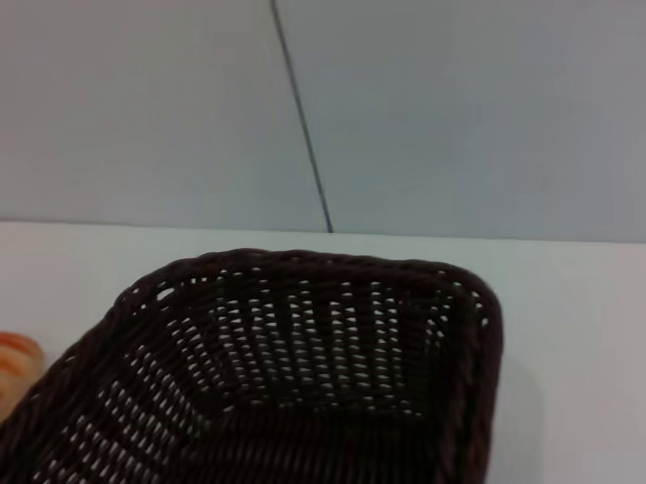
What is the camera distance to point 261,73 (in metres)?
0.483

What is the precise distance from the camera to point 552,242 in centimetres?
54.5

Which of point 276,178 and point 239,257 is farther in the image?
point 276,178

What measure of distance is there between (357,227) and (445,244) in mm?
85

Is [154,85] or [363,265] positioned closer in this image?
[363,265]

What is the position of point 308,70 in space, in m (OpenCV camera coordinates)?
(-0.016, -0.132, 0.467)

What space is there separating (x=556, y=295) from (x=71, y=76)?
0.455 metres

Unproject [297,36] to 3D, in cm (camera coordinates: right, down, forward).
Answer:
(-2.4, -15.0, 44.6)

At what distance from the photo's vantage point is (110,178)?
2.087ft

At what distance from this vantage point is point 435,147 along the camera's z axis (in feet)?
1.606

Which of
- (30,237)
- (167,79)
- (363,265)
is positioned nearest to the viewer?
(363,265)

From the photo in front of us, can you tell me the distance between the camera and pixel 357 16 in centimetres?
41.8

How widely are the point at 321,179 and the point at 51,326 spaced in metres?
0.288

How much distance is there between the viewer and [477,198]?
1.704 feet

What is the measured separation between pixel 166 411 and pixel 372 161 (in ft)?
0.845

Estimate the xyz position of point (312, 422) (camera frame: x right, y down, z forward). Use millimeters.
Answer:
(-13, 131, 446)

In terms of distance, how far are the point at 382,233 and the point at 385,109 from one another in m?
0.154

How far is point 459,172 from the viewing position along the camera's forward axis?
50.3cm

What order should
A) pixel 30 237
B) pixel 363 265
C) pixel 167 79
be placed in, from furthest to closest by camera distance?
1. pixel 30 237
2. pixel 167 79
3. pixel 363 265

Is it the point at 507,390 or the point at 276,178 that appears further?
the point at 276,178

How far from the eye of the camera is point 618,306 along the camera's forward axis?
18.78 inches

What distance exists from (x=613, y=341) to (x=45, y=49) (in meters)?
0.514

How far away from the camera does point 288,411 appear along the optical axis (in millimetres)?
457
